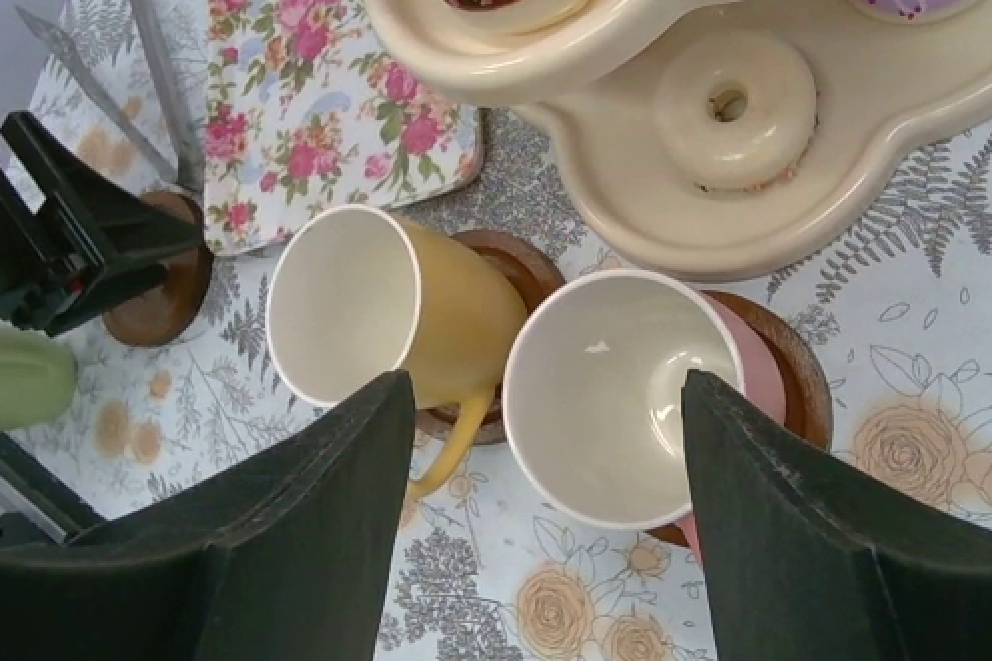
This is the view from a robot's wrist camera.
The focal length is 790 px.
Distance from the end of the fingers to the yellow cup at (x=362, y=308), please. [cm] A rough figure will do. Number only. 21
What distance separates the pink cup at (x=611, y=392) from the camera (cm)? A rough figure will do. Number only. 31
